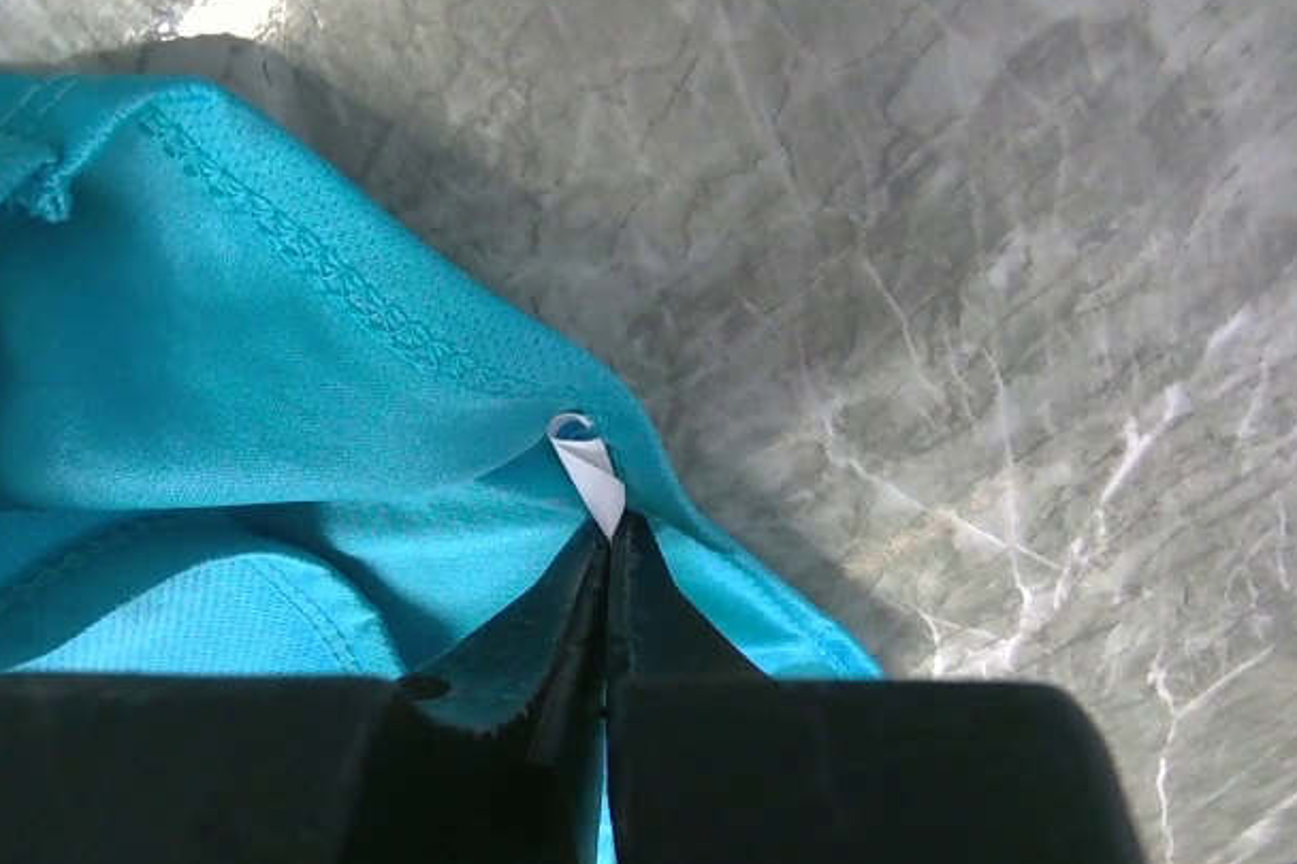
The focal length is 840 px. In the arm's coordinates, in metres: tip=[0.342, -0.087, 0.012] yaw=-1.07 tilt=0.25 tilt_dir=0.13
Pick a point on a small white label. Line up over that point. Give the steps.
Small white label: pixel (585, 461)
Going straight down, the gripper lands at: (613, 524)
Error right in the image ≈ -0.005 m
Error up in the image ≈ 0.023 m
Image right, in the arm's axes = (cos(yaw), sin(yaw)) = (cos(-1.07), sin(-1.07)) = (0.480, -0.877)
Image up, in the arm's axes = (-sin(yaw), cos(yaw)) = (0.877, 0.480)
Move = error right × image right + error up × image up = -0.005 × (0.480, -0.877) + 0.023 × (0.877, 0.480) = (0.018, 0.015) m
Target = tip + move = (0.342, -0.087) + (0.018, 0.015) = (0.360, -0.072) m
Length of the move = √(0.018² + 0.015²) = 0.023 m
Lined up before the move (within 0.02 m)? 0.023 ≥ 0.02, so no
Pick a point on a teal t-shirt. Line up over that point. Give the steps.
Teal t-shirt: pixel (263, 348)
Going straight down, the gripper lands at: (613, 524)
Error right in the image ≈ -0.047 m
Error up in the image ≈ 0.045 m
Image right, in the arm's axes = (cos(yaw), sin(yaw)) = (cos(-1.07), sin(-1.07)) = (0.480, -0.877)
Image up, in the arm's axes = (-sin(yaw), cos(yaw)) = (0.877, 0.480)
Move = error right × image right + error up × image up = -0.047 × (0.480, -0.877) + 0.045 × (0.877, 0.480) = (0.017, 0.063) m
Target = tip + move = (0.342, -0.087) + (0.017, 0.063) = (0.359, -0.024) m
Length of the move = √(0.017² + 0.063²) = 0.065 m
Lined up before the move (within 0.02 m)? 0.065 ≥ 0.02, so no
